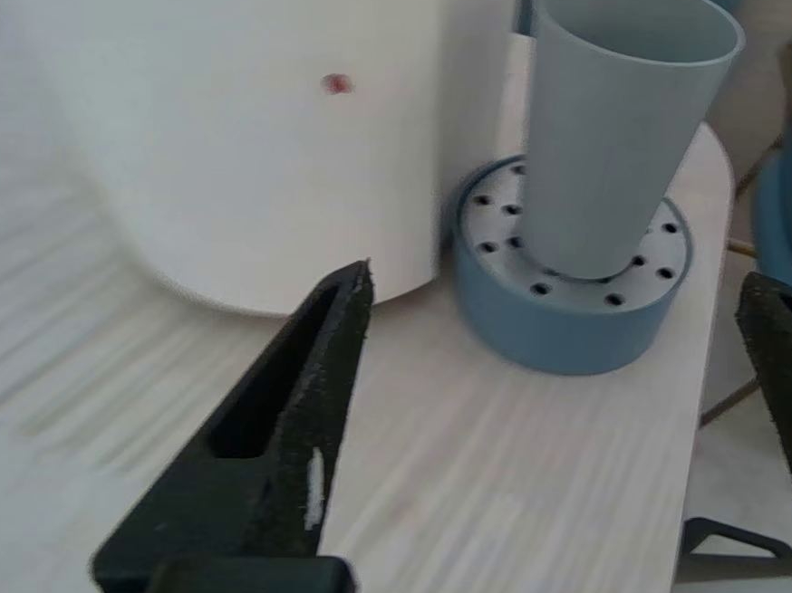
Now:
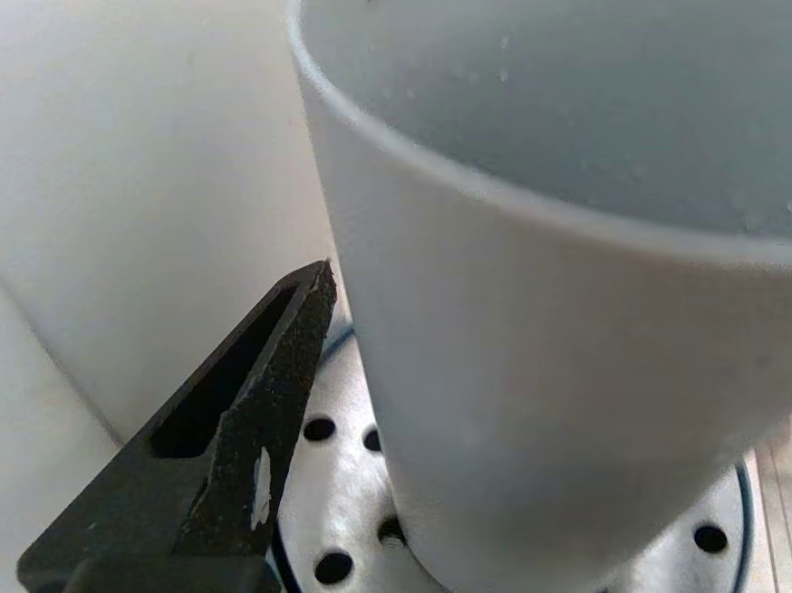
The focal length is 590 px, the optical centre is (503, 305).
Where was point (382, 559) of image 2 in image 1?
[508, 253]
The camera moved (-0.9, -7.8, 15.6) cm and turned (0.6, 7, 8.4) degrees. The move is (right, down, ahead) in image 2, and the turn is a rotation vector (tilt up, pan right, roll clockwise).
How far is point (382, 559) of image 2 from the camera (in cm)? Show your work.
In image 1: (508, 253)
Lens distortion: small
Corrected for the turn = (508, 253) rotated by (-0.6, -7, -8.4) degrees = (429, 264)
Shift in y = 264 - 559 = -295 px
Pixels from centre = 264 - 305 = -41 px
Depth = (focal length * move down - pixels from centre * move ahead) / shift = (590 * (-7.8) - (-41) * 15.6) / (-295) = (-4602 - (-639.6)) / (-295) = -3962.4 / (-295) = 13.4 cm
